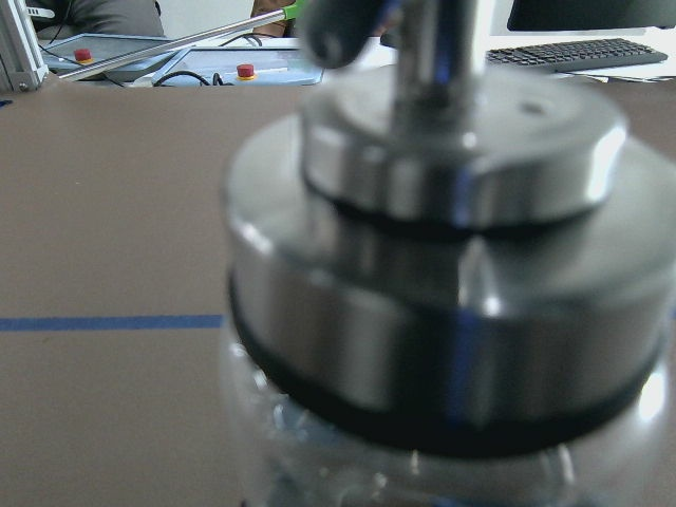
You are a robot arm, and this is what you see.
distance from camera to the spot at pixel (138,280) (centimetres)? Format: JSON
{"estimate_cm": 29.6}
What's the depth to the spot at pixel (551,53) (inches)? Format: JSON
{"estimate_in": 38.9}
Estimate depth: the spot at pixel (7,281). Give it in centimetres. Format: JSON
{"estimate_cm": 29.5}
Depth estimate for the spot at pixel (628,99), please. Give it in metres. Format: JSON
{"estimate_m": 0.557}
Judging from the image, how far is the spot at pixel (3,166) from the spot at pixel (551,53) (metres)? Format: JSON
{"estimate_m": 0.975}
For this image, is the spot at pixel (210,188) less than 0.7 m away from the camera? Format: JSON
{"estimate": true}
